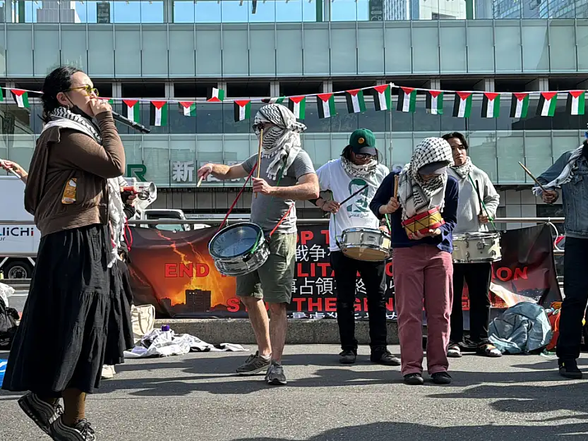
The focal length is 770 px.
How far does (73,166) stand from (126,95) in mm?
31845

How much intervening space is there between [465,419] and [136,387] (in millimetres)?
2356

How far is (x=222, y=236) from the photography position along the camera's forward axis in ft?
18.4

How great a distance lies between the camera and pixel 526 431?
4.22m

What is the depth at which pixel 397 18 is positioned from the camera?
105ft

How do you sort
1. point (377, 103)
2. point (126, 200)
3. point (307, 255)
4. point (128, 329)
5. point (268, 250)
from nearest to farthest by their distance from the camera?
point (128, 329), point (268, 250), point (126, 200), point (307, 255), point (377, 103)

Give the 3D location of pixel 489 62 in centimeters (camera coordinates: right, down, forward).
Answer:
(827, -670, 3297)

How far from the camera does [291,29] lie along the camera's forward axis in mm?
32398

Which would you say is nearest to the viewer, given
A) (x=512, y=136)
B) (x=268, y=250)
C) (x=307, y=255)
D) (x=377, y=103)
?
(x=268, y=250)

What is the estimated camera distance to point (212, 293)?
8532 mm

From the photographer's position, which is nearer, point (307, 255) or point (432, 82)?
point (307, 255)

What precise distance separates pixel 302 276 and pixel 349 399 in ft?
11.9

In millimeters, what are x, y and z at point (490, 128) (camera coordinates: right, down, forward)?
(7996, -3759, 31643)

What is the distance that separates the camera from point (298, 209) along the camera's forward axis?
106 ft

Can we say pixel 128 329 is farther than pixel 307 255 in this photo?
No

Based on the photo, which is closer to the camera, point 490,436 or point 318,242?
point 490,436

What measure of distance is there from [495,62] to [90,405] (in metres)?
30.8

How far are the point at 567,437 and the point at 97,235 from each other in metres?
2.63

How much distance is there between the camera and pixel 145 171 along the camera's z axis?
103ft

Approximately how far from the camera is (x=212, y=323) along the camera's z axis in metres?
8.10

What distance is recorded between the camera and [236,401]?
4938 millimetres

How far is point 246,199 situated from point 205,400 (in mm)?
29734

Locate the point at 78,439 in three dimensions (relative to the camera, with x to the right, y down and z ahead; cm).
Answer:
(-98, 99, 345)
